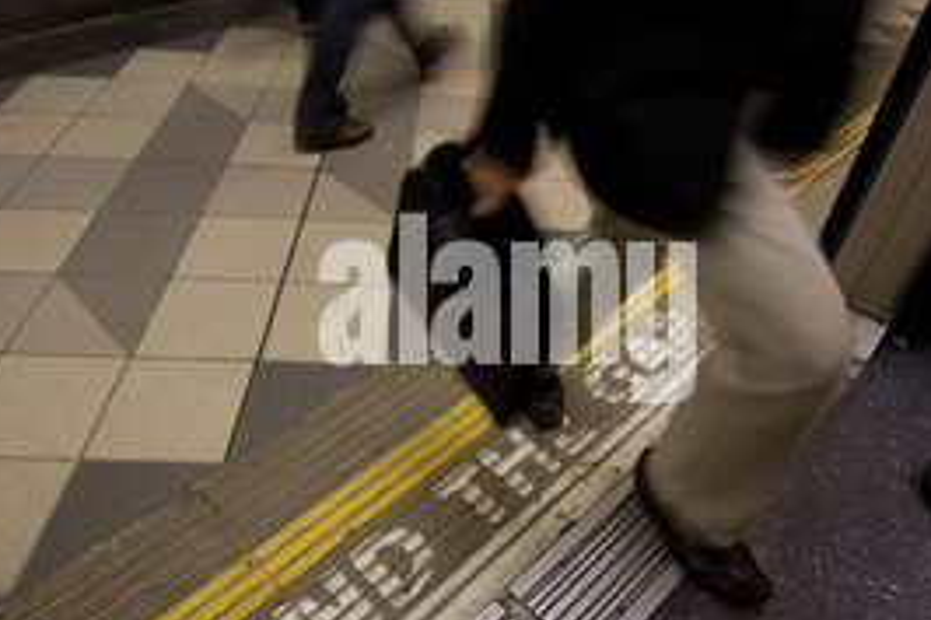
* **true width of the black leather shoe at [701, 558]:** 9.3 centimeters.
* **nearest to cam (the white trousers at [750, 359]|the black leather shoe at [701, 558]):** The white trousers.
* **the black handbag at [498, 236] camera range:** 113.5 centimeters.
